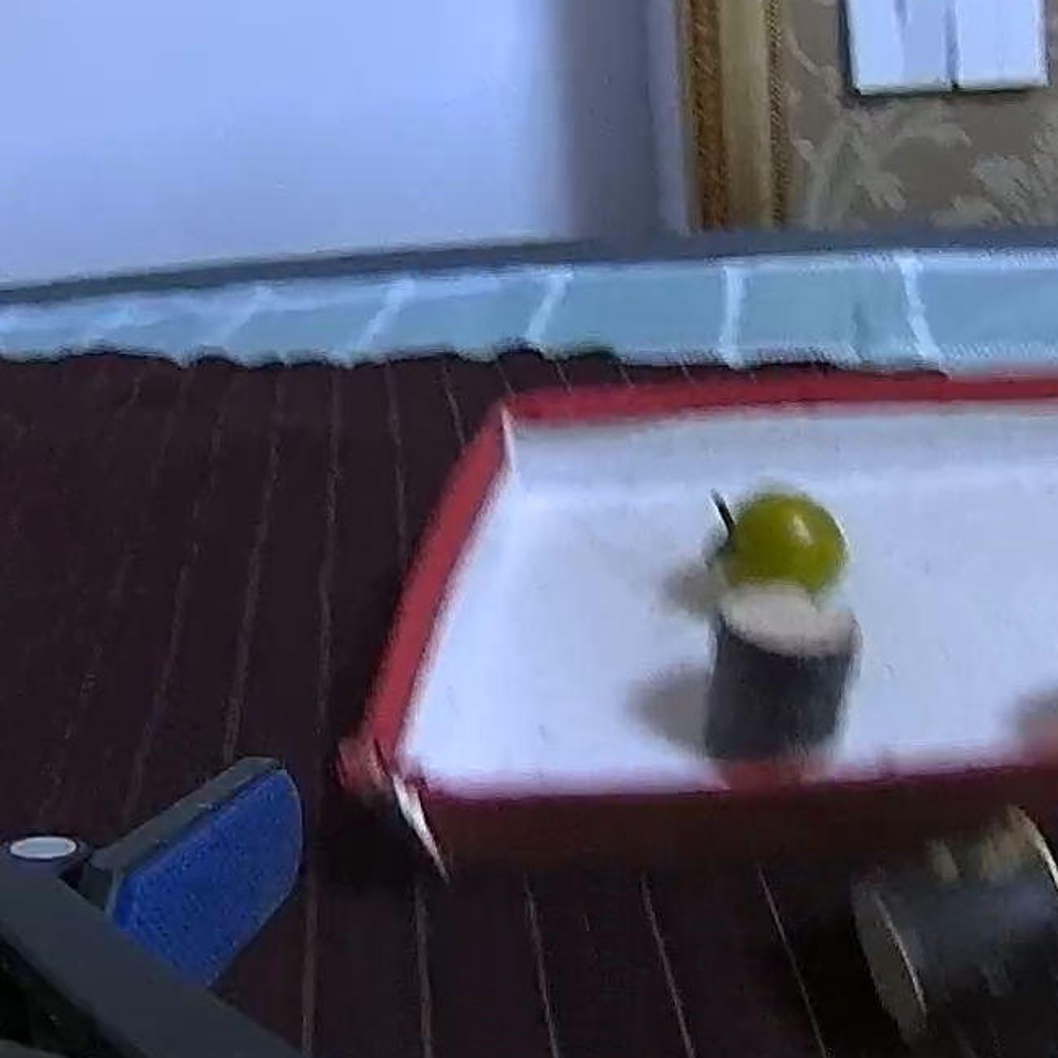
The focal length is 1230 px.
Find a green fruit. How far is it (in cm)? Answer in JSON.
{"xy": [781, 535], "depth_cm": 33.1}
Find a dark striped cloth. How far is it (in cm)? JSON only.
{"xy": [66, 587], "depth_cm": 38.0}
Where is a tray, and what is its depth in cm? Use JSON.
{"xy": [1016, 514], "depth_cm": 38.5}
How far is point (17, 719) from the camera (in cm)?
31.2
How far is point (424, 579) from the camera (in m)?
0.311
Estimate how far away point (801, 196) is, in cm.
94.7
